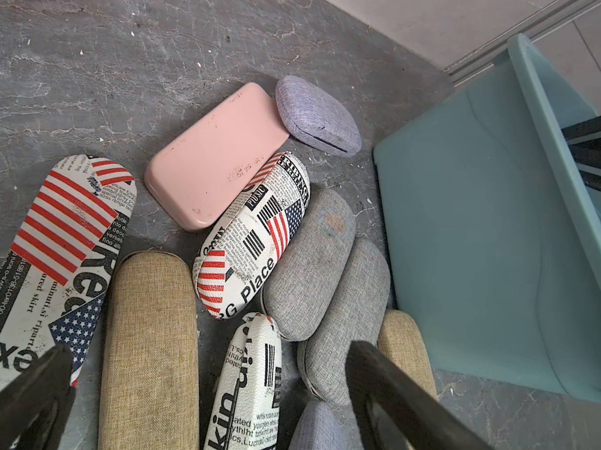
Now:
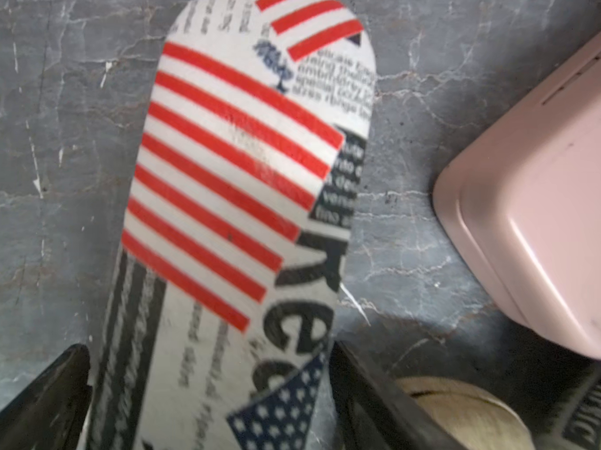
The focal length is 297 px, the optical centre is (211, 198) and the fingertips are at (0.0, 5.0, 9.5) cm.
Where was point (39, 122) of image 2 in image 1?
out of view
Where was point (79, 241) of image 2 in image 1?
out of view
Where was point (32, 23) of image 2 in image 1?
out of view
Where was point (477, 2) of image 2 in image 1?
[154, 108]
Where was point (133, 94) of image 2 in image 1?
out of view
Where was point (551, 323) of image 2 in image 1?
[185, 219]
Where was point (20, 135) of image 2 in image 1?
out of view
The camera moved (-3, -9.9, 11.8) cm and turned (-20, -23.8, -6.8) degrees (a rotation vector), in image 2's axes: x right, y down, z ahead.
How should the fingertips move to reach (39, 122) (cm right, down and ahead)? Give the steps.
Match in image 1: out of view, so can't triangulate
Depth ≈ 10.3 cm
Right of the camera = (x − centre x) × depth ÷ focal length = (39 − 211) × 10.3 ÷ 297 = -6.0 cm
Down from the camera = (y − centre y) × depth ÷ focal length = (122 − 198) × 10.3 ÷ 297 = -2.6 cm
Offset = (right, down, depth) − fingertips = (-6.0, -2.6, 10.3) − (0.0, 5.0, 9.5) = (-6.0, -7.6, 0.8) cm
Between the fingers? no
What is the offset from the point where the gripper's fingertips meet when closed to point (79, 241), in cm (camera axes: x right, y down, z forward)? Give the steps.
Match in image 1: out of view, so can't triangulate
Depth ≈ 10.6 cm
Right of the camera = (x − centre x) × depth ÷ focal length = (79 − 211) × 10.6 ÷ 297 = -4.7 cm
Down from the camera = (y − centre y) × depth ÷ focal length = (241 − 198) × 10.6 ÷ 297 = 1.5 cm
Offset = (right, down, depth) − fingertips = (-4.7, 1.5, 10.6) − (0.0, 5.0, 9.5) = (-4.7, -3.5, 1.1) cm
Between the fingers? no
